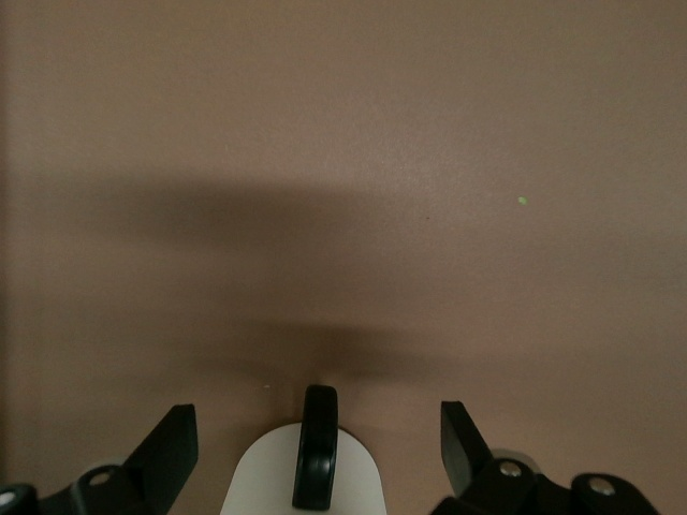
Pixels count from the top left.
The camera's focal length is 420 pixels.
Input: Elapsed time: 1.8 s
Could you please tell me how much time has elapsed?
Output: 1.8 s
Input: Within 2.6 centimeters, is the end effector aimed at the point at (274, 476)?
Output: No
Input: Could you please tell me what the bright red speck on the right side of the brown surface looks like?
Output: The speck is green, not red.
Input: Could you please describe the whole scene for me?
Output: The camera looks at a mostly bare, plain brown surface with soft shadows across it. Black gripper parts reach in at the lower left and right, with a rounded white piece and a black upright part between them at the bottom.
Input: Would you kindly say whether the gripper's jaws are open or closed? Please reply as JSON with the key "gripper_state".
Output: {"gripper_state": "open"}
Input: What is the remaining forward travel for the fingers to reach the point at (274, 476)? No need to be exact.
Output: 3 centimeters
